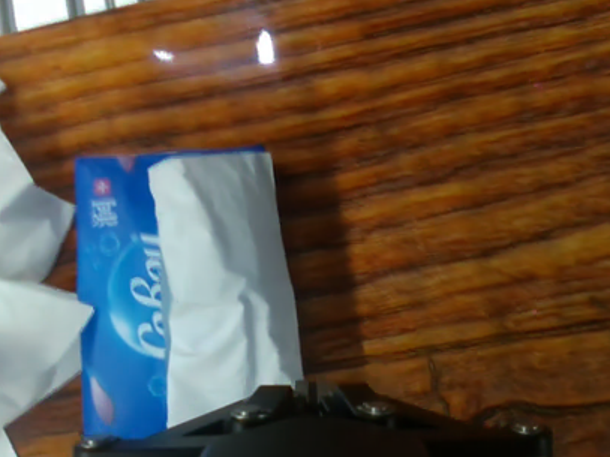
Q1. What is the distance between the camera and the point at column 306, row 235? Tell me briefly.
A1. Looks like 0.376 m.

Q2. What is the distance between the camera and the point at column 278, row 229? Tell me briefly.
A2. Looks like 0.336 m.

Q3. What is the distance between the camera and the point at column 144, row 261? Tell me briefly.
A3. Looks like 0.325 m.

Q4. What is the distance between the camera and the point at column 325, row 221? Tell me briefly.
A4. Looks like 0.376 m.

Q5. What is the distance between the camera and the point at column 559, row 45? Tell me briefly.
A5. Looks like 0.378 m.

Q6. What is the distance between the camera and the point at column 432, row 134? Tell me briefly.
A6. Looks like 0.379 m.

